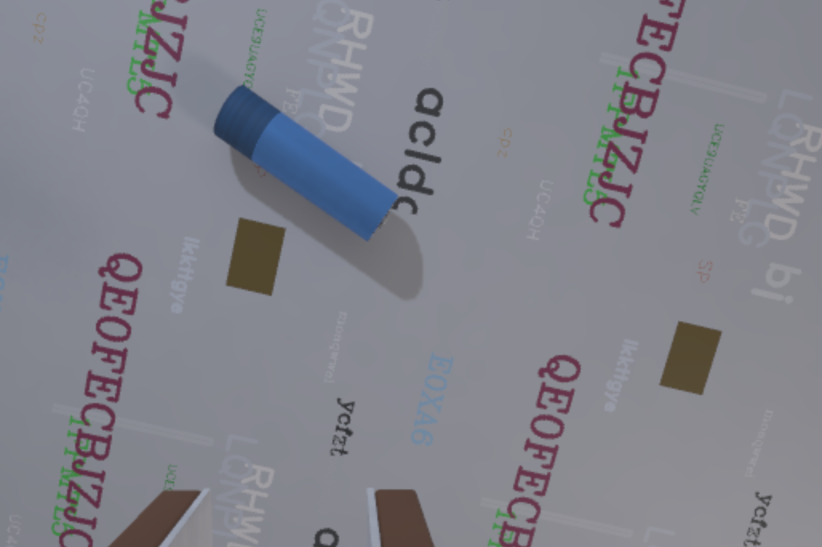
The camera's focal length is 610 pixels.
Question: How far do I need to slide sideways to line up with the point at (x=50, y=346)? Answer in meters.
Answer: left: 0.107 meters

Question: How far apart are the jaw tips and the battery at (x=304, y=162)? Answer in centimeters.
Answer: 13.2 centimeters

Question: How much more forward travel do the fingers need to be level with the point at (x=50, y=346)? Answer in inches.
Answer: 3.9 inches

